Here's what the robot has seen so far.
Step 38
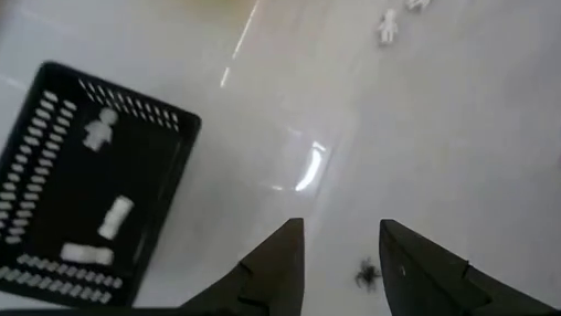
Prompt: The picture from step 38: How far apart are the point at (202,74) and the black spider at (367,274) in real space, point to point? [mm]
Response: 244 millimetres

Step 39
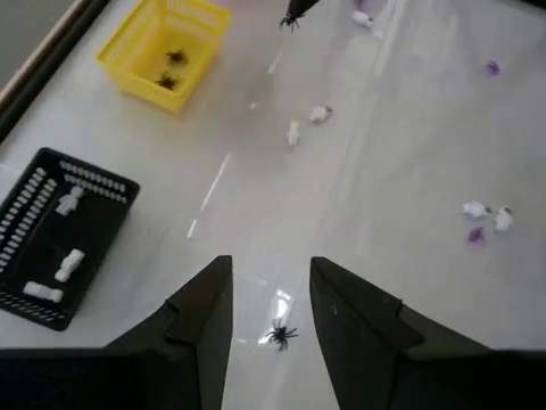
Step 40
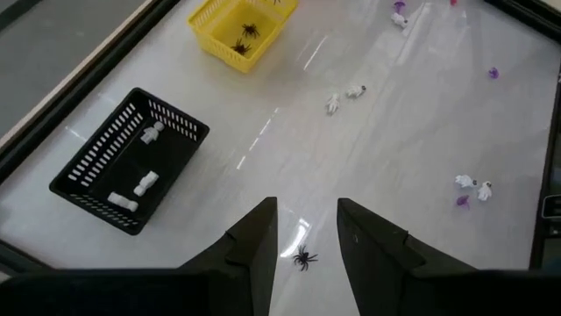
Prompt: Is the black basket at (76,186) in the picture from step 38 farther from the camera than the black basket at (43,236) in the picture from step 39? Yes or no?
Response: no

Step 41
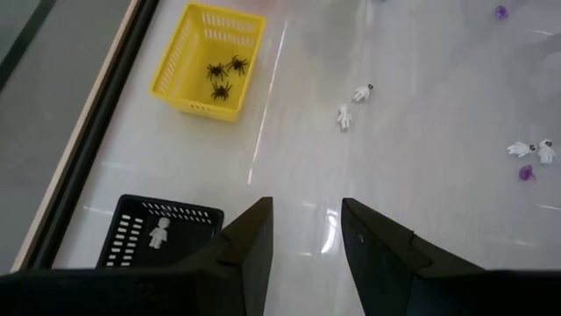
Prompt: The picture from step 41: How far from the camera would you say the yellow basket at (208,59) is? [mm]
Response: 417 millimetres

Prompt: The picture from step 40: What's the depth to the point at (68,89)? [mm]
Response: 390 millimetres

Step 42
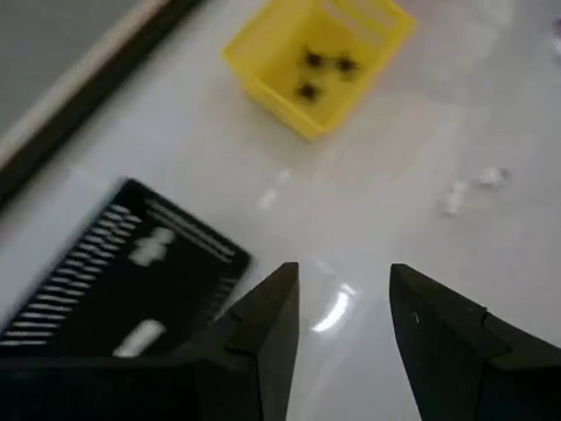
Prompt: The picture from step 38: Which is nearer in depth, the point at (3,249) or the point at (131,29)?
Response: the point at (3,249)

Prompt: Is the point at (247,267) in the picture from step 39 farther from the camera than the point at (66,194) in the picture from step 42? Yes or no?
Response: yes

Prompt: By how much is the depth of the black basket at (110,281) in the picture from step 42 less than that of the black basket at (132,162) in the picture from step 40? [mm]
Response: 69 millimetres

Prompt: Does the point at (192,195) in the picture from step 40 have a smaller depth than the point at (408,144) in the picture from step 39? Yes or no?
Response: yes

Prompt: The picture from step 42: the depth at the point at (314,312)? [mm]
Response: 326 millimetres

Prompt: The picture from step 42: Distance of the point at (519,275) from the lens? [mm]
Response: 354 millimetres

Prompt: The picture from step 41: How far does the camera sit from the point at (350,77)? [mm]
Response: 426 millimetres

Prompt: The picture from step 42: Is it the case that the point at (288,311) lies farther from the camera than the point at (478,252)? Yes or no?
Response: no

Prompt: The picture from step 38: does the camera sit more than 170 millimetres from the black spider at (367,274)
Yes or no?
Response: yes

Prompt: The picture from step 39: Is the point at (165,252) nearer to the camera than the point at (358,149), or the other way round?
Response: the point at (165,252)

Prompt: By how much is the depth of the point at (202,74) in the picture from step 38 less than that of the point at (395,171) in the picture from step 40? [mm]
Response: 126 millimetres

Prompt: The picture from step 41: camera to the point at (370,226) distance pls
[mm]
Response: 80 millimetres

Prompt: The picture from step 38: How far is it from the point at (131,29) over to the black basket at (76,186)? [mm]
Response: 140 millimetres

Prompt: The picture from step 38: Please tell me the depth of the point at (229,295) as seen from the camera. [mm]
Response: 62 millimetres

